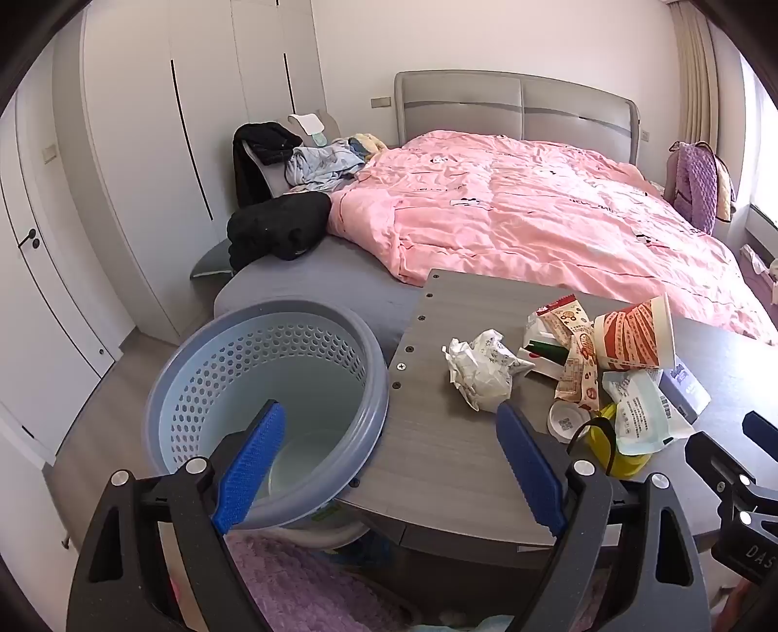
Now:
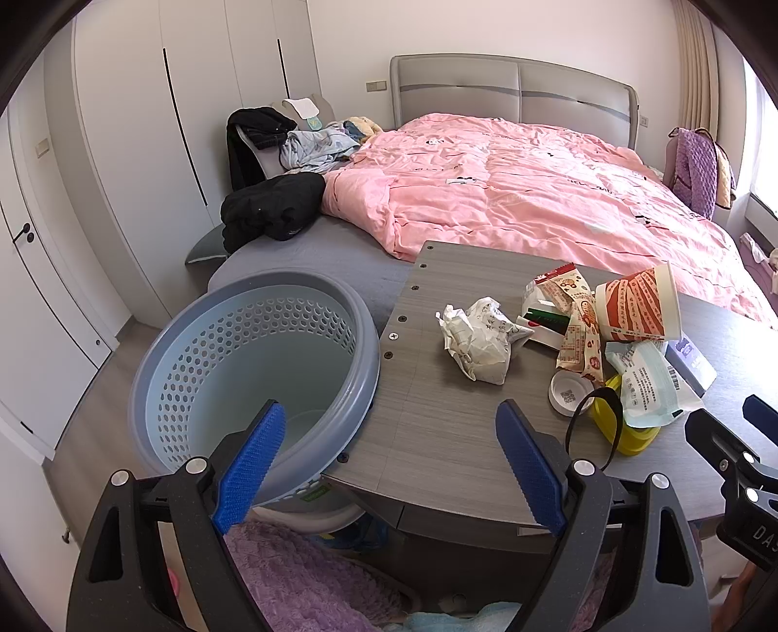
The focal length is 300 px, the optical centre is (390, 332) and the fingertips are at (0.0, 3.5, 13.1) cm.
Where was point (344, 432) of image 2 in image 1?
[357, 459]
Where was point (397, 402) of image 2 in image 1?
[405, 431]
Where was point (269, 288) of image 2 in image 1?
[279, 315]
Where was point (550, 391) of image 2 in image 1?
[549, 420]
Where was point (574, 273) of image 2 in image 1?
[574, 305]
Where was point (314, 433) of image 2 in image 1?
[331, 461]
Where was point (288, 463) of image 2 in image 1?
[305, 488]
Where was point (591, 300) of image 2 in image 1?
[589, 332]
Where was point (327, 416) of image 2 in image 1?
[342, 444]
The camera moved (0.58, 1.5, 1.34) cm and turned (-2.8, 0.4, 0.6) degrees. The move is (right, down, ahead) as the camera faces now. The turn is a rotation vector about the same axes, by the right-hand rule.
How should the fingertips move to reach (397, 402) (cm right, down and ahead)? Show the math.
Match in image 1: (405, 431)
Lens distortion: too large to triangulate
Depth by eye ≈ 22.6 cm
Right of the camera = (x − centre x) × depth / focal length = (397 − 390) × 22.6 / 300 = 0.5 cm
Down from the camera = (y − centre y) × depth / focal length = (402 − 332) × 22.6 / 300 = 5.3 cm
Offset = (right, down, depth) − fingertips = (0.5, 5.3, 22.6) − (0.0, 3.5, 13.1) = (0.5, 1.8, 9.5) cm
Would the fingertips close on that exact spot? no
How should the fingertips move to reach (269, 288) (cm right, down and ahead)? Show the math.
Match in image 1: (279, 315)
Lens distortion: too large to triangulate
Depth by eye ≈ 33.5 cm
Right of the camera ≈ -14.5 cm
Down from the camera ≈ -5.2 cm
Offset = (right, down, depth) − fingertips = (-14.5, -5.2, 33.5) − (0.0, 3.5, 13.1) = (-14.5, -8.7, 20.4) cm
Would the fingertips close on that exact spot? no
